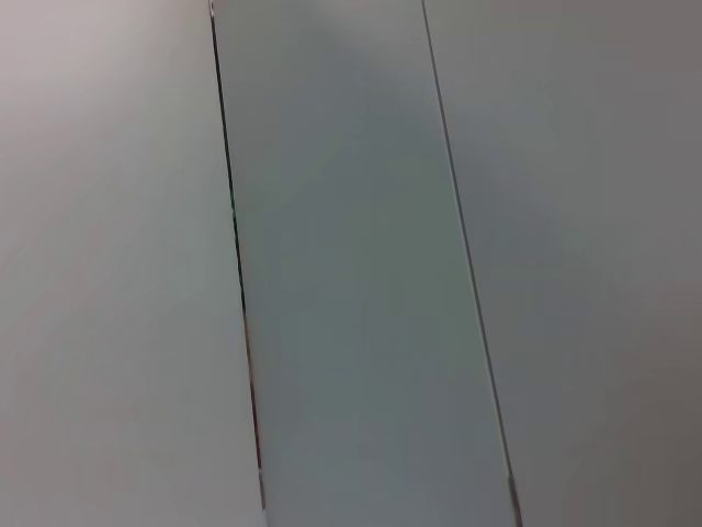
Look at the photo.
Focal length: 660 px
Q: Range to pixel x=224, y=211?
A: 89.3 cm
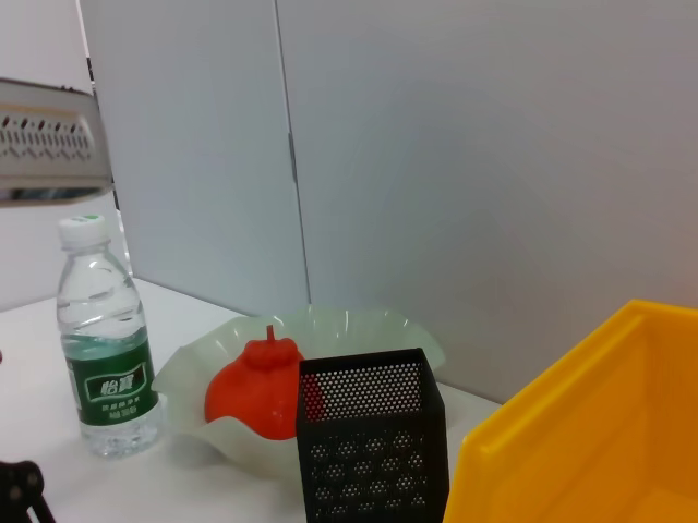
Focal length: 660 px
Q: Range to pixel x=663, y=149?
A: 38.8 cm
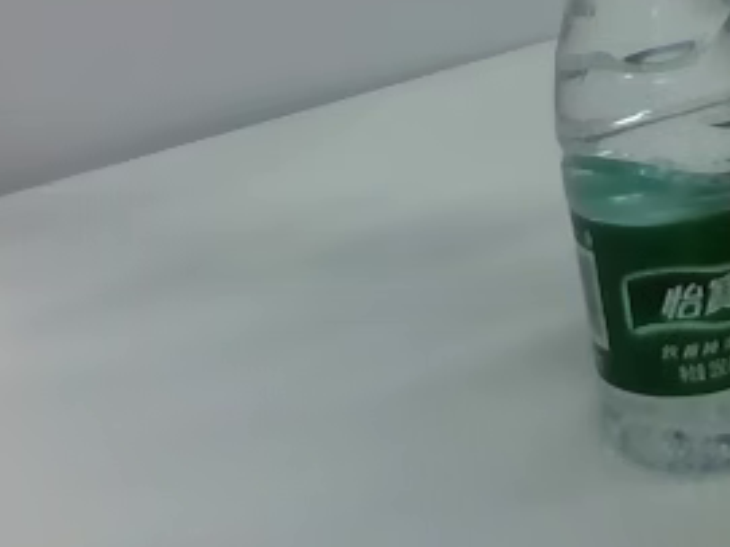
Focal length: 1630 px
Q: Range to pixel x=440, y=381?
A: 55.2 cm
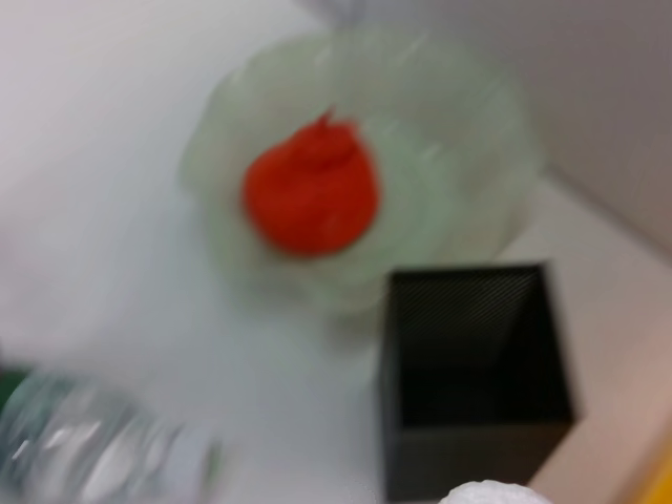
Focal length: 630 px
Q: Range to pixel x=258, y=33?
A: 53.3 cm
